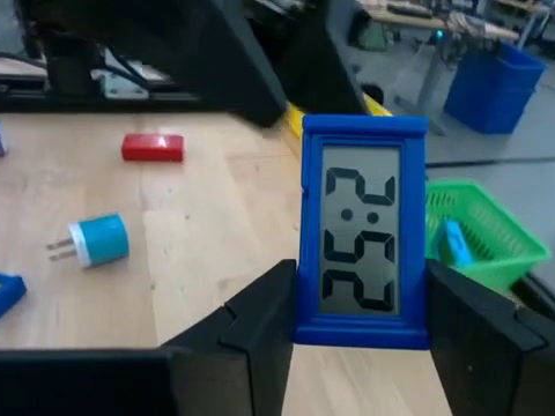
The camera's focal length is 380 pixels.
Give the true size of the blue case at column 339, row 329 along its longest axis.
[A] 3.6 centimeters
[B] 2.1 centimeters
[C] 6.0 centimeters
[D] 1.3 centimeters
C

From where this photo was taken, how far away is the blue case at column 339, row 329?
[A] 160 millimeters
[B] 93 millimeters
B

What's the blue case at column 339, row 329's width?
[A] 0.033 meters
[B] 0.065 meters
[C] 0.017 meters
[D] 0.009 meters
A

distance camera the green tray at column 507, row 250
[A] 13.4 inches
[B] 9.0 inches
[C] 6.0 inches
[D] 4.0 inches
A

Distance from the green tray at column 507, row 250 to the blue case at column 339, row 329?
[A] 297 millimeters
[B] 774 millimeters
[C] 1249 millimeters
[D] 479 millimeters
A

